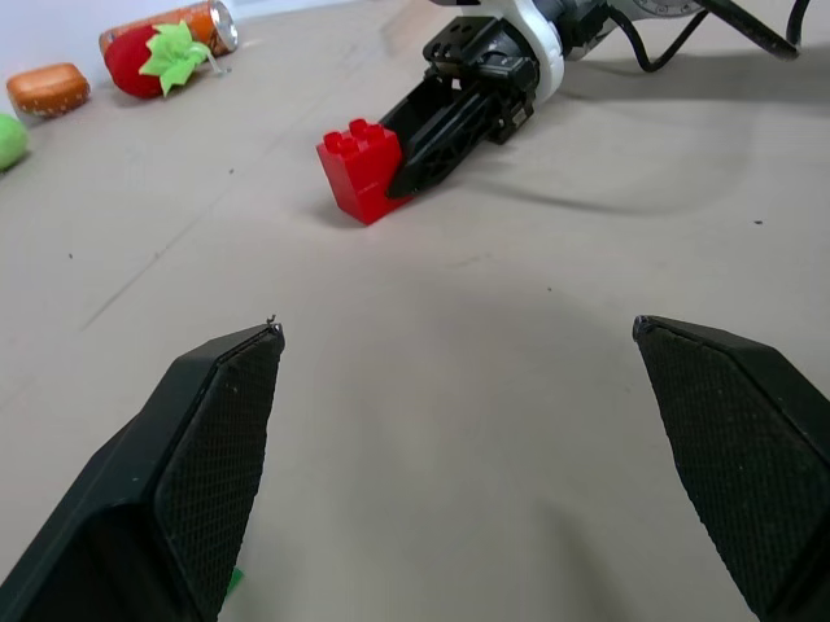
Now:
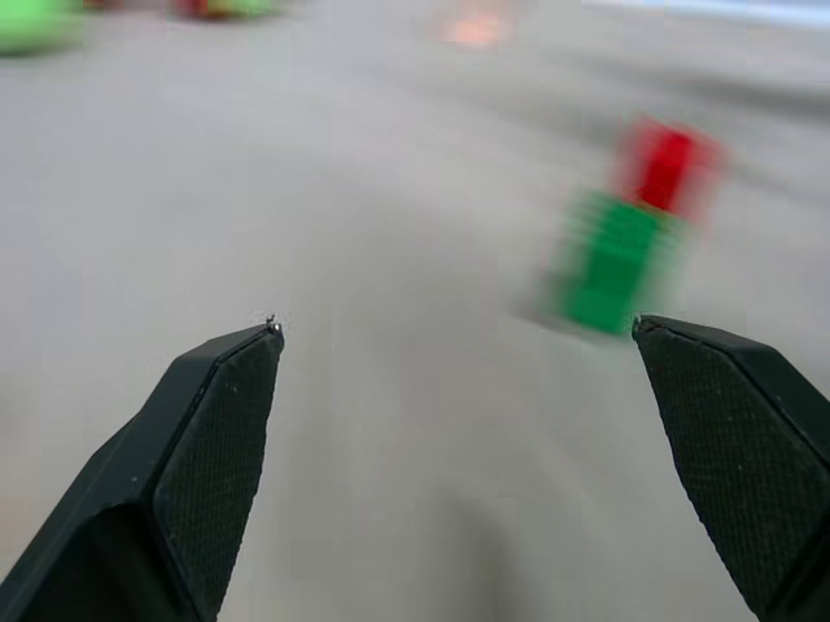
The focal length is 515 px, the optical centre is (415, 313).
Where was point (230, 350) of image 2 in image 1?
on the gripper
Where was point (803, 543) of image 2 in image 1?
on the gripper
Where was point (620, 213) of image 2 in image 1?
moved
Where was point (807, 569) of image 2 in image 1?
on the gripper
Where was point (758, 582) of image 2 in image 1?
on the gripper
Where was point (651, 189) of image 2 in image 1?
moved
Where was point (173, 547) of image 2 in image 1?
on the gripper
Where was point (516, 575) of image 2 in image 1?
out of view
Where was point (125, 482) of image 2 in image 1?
on the gripper
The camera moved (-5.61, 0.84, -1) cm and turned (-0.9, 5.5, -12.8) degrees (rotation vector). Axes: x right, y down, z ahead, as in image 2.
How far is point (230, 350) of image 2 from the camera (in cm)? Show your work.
Match in image 1: it moves with the camera, so can't triangulate
Depth ≈ 8.1 cm
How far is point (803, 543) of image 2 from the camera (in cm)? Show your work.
Match in image 1: it moves with the camera, so can't triangulate
Depth ≈ 6.1 cm
